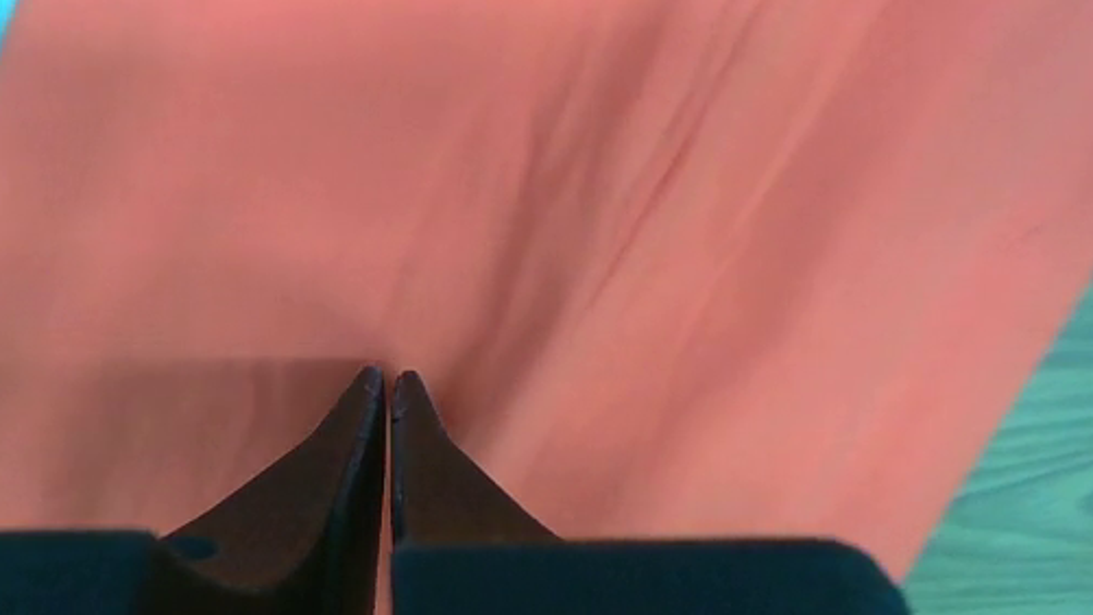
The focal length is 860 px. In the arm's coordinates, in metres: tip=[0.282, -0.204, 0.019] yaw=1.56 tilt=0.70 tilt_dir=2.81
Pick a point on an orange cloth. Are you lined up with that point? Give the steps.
Orange cloth: at (646, 99)
Where the gripper would land if lowered vertically: (382, 387)
Offset right in the image ≈ 0.047 m
Offset up in the image ≈ 0.050 m
Image right, in the arm's axes = (cos(yaw), sin(yaw)) = (cos(1.56), sin(1.56)) = (0.011, 1.000)
Image up, in the arm's axes = (-sin(yaw), cos(yaw)) = (-1.000, 0.011)
Move = offset right × image right + offset up × image up = 0.047 × (0.011, 1.000) + 0.050 × (-1.000, 0.011) = (-0.049, 0.048) m
Target = tip + move = (0.282, -0.204) + (-0.049, 0.048) = (0.233, -0.156) m
Distance to move = √((-0.049)² + 0.048²) = 0.069 m
Lined up (within 0.02 m)? 0.069 ≥ 0.02, so no
